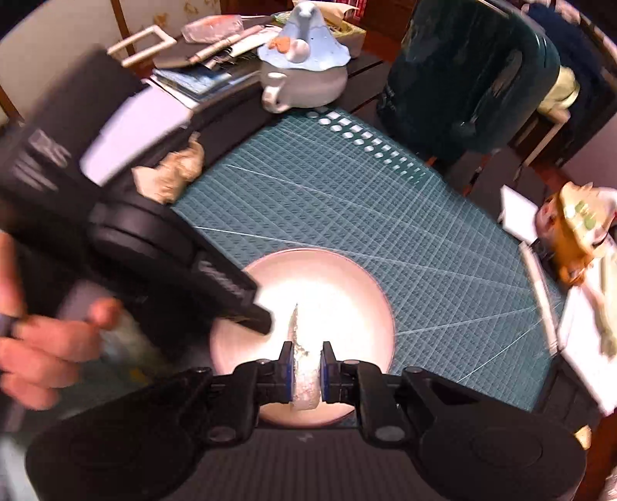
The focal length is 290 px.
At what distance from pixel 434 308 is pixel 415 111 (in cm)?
22.9

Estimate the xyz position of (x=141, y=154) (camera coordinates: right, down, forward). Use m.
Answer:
(-0.200, -0.156, 0.282)

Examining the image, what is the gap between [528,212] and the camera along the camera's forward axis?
30.8 cm

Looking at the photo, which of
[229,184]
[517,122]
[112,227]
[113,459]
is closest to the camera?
[113,459]

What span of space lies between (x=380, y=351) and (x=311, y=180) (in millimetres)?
190

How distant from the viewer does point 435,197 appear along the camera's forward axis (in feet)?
0.97

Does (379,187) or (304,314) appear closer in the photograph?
(304,314)

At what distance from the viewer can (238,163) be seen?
0.937 ft

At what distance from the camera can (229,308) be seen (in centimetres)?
12.7

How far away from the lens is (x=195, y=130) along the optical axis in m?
0.30

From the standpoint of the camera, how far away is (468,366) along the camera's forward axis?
23.9 centimetres

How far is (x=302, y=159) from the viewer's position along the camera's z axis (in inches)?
11.55

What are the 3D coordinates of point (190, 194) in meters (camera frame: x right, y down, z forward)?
(-0.120, -0.091, 0.270)

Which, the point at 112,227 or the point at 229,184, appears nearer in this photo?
the point at 112,227

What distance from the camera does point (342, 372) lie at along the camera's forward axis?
0.10 m

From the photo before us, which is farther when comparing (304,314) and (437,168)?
(437,168)

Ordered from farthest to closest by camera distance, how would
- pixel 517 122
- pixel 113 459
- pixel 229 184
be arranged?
1. pixel 229 184
2. pixel 517 122
3. pixel 113 459

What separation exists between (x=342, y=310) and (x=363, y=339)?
0.084 ft

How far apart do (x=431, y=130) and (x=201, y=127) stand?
0.925ft

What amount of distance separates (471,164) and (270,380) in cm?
38.9

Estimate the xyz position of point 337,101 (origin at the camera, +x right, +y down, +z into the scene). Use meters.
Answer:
(0.042, -0.246, 0.335)

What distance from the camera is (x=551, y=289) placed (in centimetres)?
27.4

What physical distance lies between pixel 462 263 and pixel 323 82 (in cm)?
25.5
